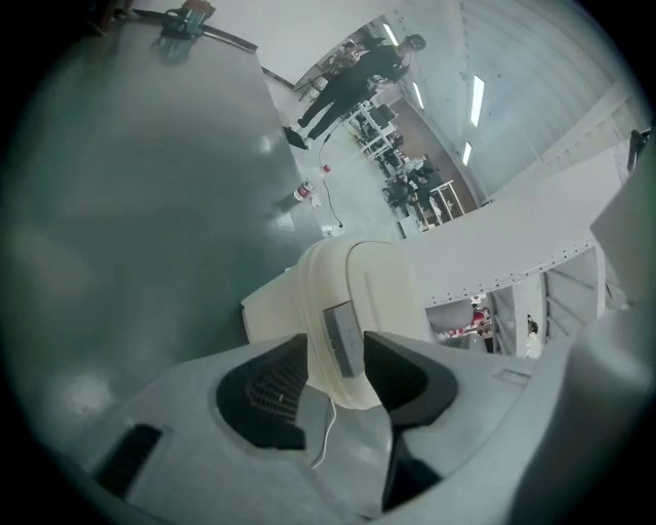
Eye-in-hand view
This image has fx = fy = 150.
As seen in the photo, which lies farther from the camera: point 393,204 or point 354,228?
point 393,204
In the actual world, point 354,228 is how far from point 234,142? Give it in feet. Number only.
4.9
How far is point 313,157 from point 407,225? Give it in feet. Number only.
8.9
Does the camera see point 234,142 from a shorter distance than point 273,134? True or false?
true
